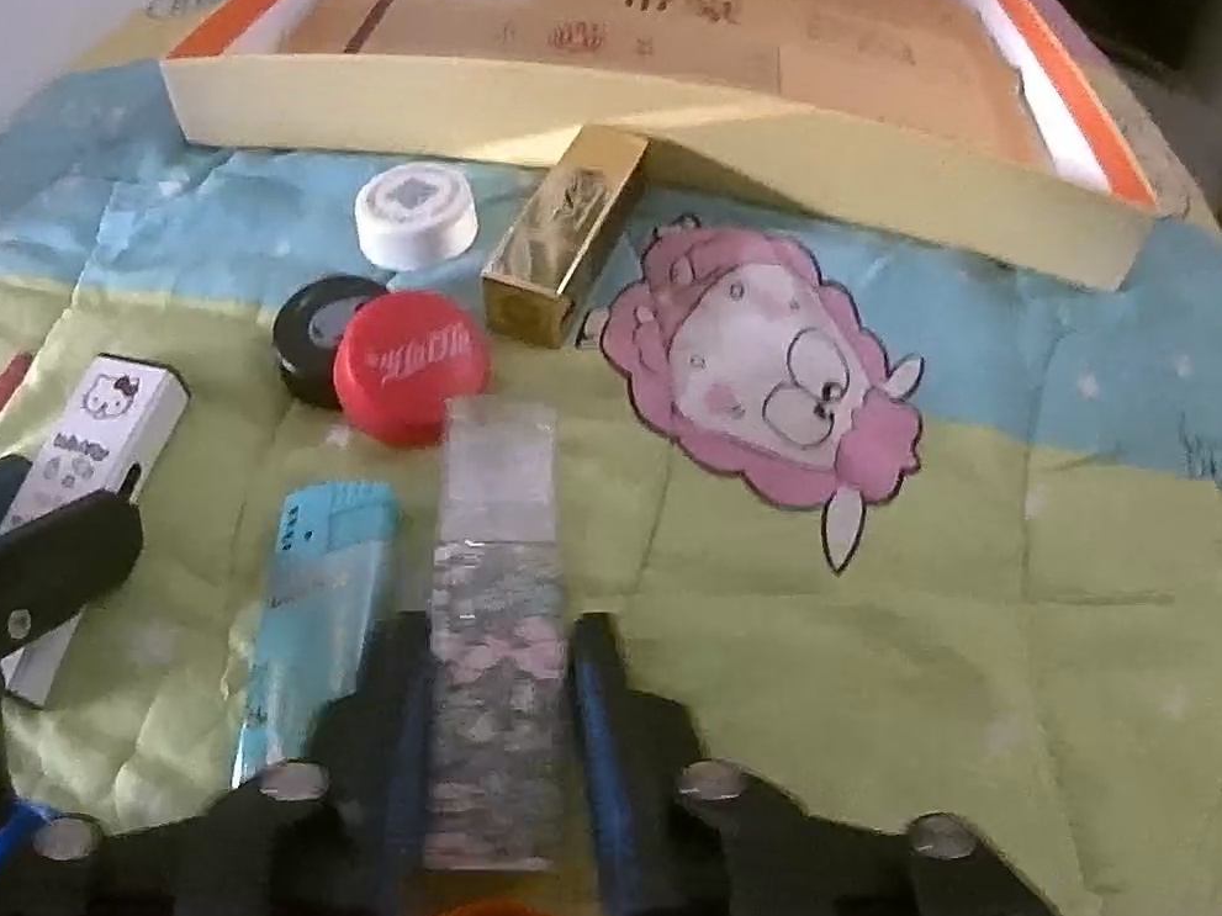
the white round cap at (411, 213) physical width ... 29 mm
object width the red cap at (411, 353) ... 30 mm
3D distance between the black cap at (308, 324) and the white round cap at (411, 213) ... 39 mm
